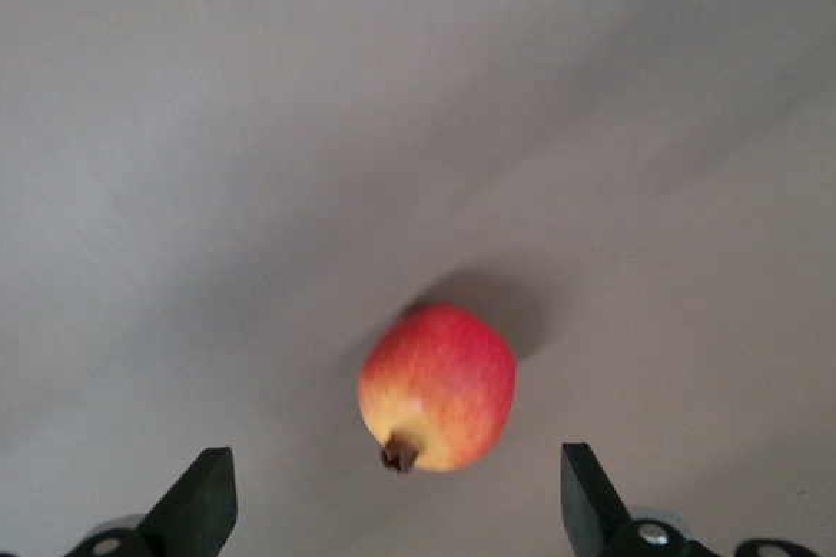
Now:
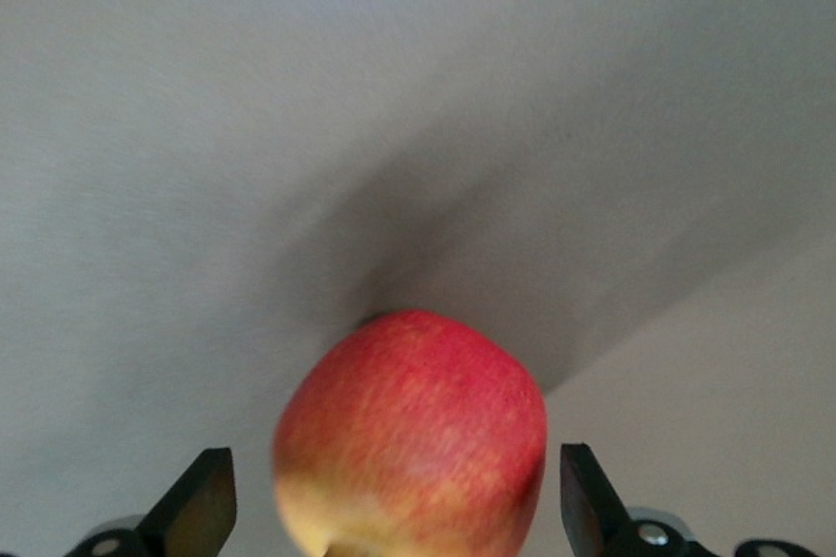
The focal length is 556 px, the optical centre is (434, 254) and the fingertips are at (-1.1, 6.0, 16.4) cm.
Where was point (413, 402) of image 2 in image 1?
[441, 360]
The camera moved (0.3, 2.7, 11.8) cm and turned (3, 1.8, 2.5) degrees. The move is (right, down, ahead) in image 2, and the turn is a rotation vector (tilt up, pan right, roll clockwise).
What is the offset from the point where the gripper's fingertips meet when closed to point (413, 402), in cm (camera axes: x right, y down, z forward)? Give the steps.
Match in image 1: (441, 360)
Lens distortion: small
With the camera's turn undone = (441, 360) rotated by (-3, -1.8, -2.5) degrees = (429, 390)
Disparity in x = 429 - 413 = 16 px
Pixels from centre = 429 - 434 = -5 px
Depth = (focal length * move right - pixels from centre * move ahead) / disparity = (556 * 0.3 - (-5) * 11.8) / 16 = (166.8 - (-59)) / 16 = 225.8 / 16 = 14.1 cm
Right of the camera = (x - centre x) * depth / focal length = (413 - 434) * 14.1 / 556 = -0.5 cm
Down from the camera = (y - centre y) * depth / focal length = (402 - 254) * 14.1 / 556 = 3.8 cm
Offset = (right, down, depth) - fingertips = (-0.5, 3.8, 14.1) - (-1.1, 6.0, 16.4) = (0.6, -2.2, -2.3) cm
Between the fingers? no
